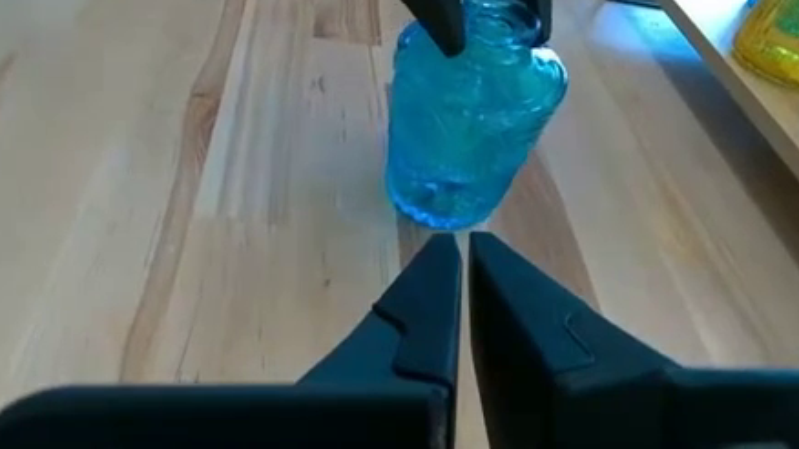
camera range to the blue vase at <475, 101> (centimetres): 22
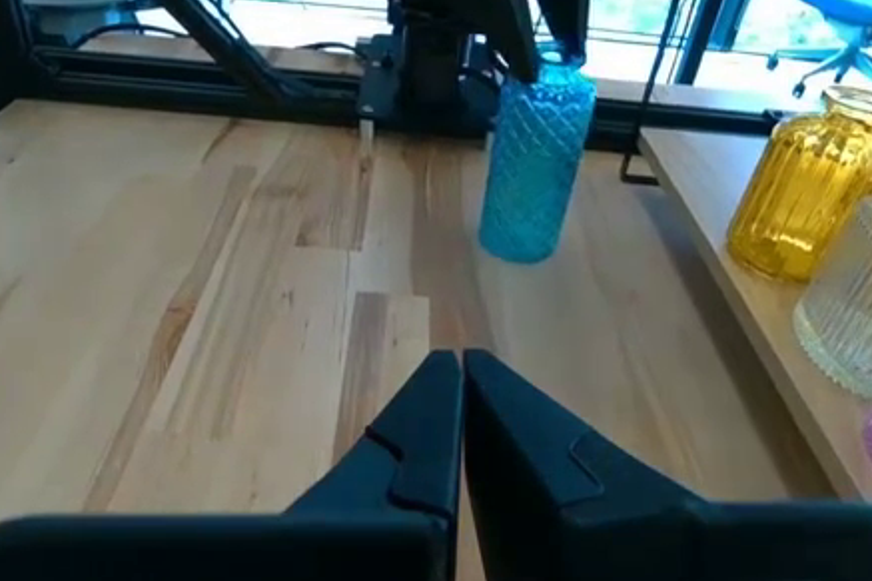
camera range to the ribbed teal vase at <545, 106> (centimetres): 36
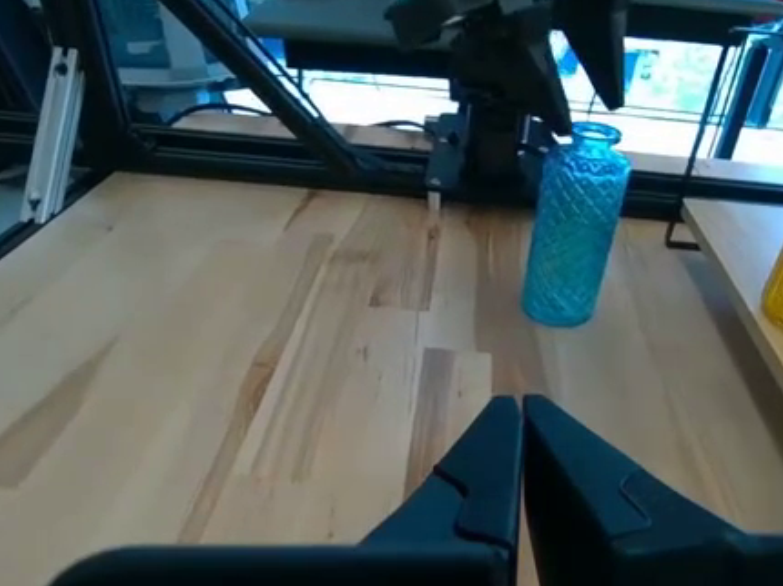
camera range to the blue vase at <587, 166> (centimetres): 35
